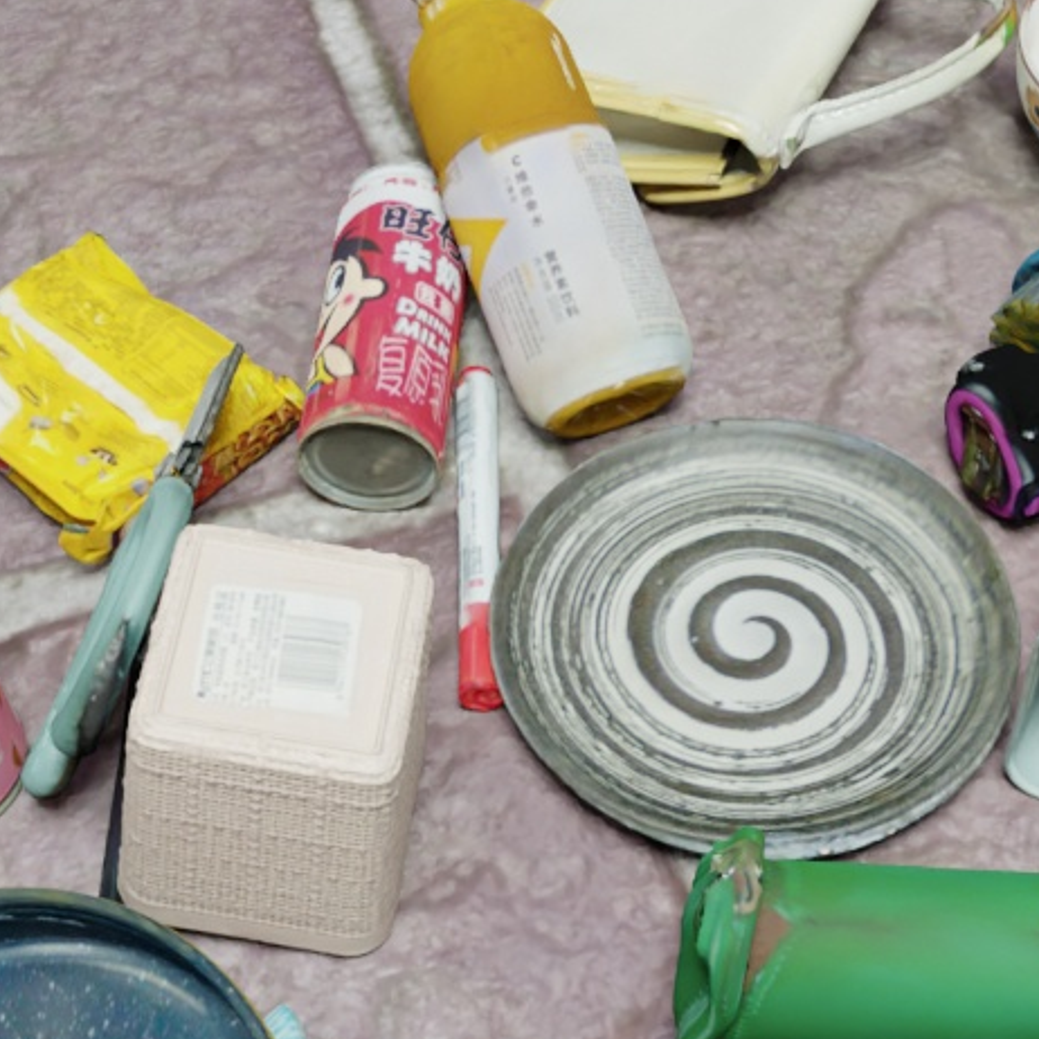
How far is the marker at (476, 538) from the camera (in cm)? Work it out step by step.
Edges: (476, 366), (478, 712)
True size parallel to the image plane ~ 12.4 cm
Size in pixels = sqrt((478 - 476)**2 + (712 - 366)**2) = 346 px
Focal length ~ 2060 px
Distance = focal length * true size / size in pixels = 2060 * 12.4 / 346 = 73.8 cm
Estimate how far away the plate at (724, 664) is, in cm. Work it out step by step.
Edges: (491, 637), (1020, 637)
True size parallel to the image plane ~ 18.0 cm
Size in pixels = 1020 - 491 = 529 px
Distance = focal length * true size / size in pixels = 2060 * 18.0 / 529 = 70.1 cm
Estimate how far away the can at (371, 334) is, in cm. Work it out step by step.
Edges: (413, 161), (362, 510)
True size parallel to the image plane ~ 13.3 cm
Size in pixels = sqrt((413 - 362)**2 + (510 - 161)**2) = 353 px
Distance = focal length * true size / size in pixels = 2060 * 13.3 / 353 = 77.6 cm
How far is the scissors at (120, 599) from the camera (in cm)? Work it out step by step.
Edges: (238, 344), (43, 800)
True size parallel to the image plane ~ 16.2 cm
Size in pixels = sqrt((238 - 43)**2 + (800 - 344)**2) = 496 px
Distance = focal length * true size / size in pixels = 2060 * 16.2 / 496 = 67.3 cm
